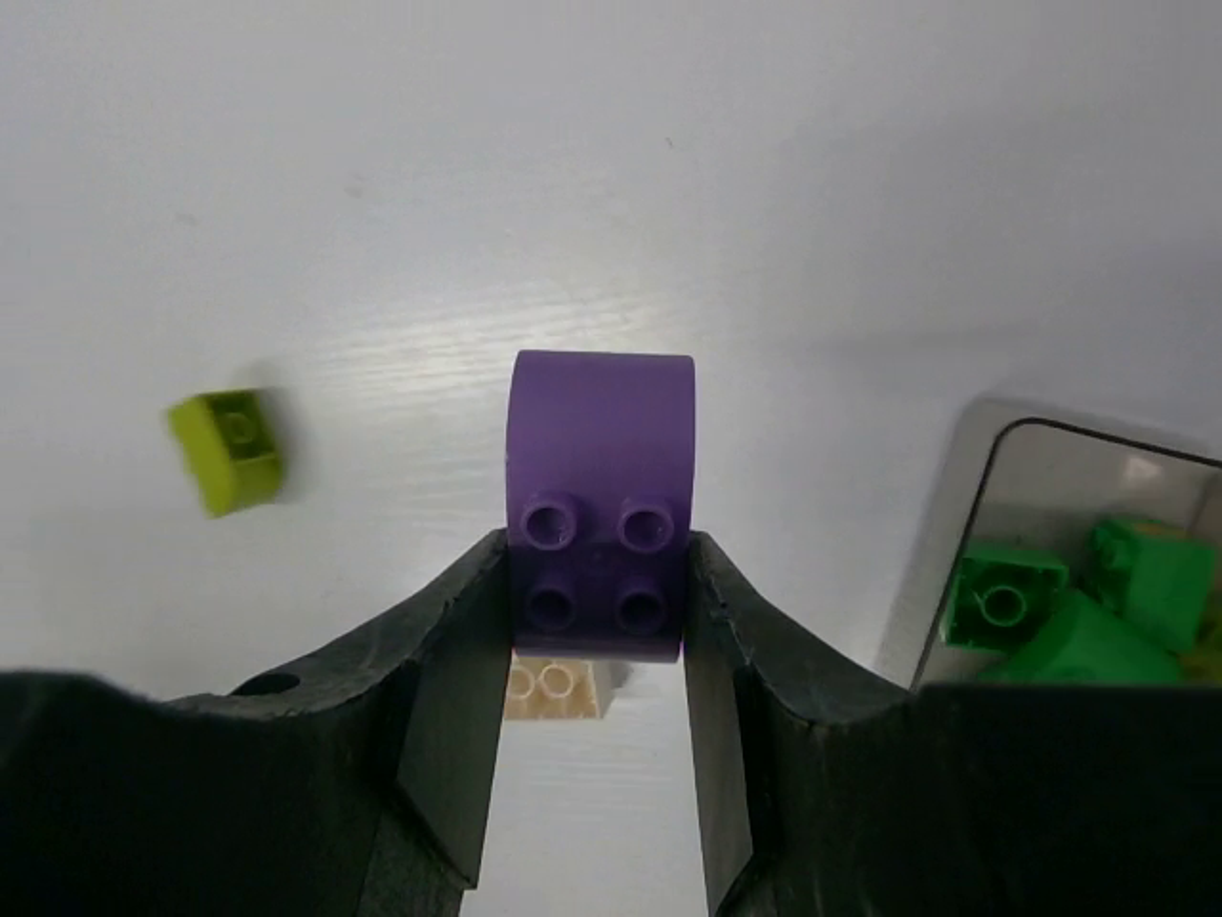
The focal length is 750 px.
Input: If a printer prints this photo starting from its bottom edge, which of the tan lego at (558, 688) or the yellow-green lego at (230, 451) gets printed first?
Output: The tan lego.
Input: To move the yellow-green lego at (230, 451) to the centre of the picture, should it be slid left or right?
Output: Right.
Input: A box must be placed so both the yellow-green lego at (230, 451) and the purple lego at (598, 491) are to its left in the image. Which one should it sit just beside, the purple lego at (598, 491) or the yellow-green lego at (230, 451)?
Output: The purple lego.
Input: If a photographer sorted just the yellow-green lego at (230, 451) and the purple lego at (598, 491) into near and far layers, would the yellow-green lego at (230, 451) go in the foreground or the background?
Output: The background.
